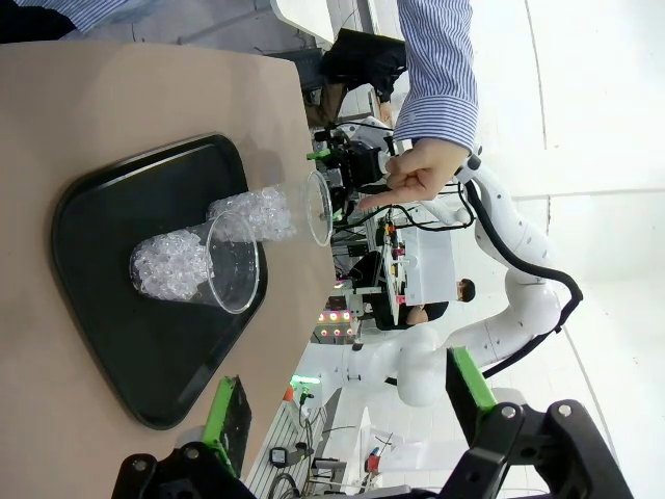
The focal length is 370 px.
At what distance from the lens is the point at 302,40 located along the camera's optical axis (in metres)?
3.199

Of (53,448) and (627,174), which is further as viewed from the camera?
(627,174)

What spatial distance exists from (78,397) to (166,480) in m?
0.242

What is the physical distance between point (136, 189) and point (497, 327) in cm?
77.5

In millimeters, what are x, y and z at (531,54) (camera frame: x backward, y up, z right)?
(-2950, 2128, 1890)

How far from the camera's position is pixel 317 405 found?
99.2 centimetres

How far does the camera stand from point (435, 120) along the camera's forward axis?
37.3 cm

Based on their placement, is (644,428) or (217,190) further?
(644,428)

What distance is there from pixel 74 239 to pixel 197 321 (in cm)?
20.0

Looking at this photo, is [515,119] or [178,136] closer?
[178,136]

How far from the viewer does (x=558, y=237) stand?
3.771m

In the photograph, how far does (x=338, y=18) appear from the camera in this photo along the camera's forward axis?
10.766 ft

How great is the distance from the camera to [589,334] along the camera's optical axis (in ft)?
10.090

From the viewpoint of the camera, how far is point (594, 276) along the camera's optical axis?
3806 mm

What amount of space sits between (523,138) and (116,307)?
3988 mm

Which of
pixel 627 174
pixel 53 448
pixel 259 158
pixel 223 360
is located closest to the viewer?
pixel 53 448

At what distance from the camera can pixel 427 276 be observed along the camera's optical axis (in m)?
2.698

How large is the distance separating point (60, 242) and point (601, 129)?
170.30 inches

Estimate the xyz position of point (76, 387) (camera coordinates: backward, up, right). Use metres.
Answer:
(-0.251, -0.099, -0.223)

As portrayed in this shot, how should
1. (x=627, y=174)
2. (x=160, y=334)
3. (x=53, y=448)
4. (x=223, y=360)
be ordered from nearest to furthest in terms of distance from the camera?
(x=53, y=448), (x=160, y=334), (x=223, y=360), (x=627, y=174)

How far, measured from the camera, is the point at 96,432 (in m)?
0.262

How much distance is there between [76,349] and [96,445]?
3.58 inches

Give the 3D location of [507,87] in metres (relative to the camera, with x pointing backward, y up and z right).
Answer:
(-3.205, 1.824, 1.676)
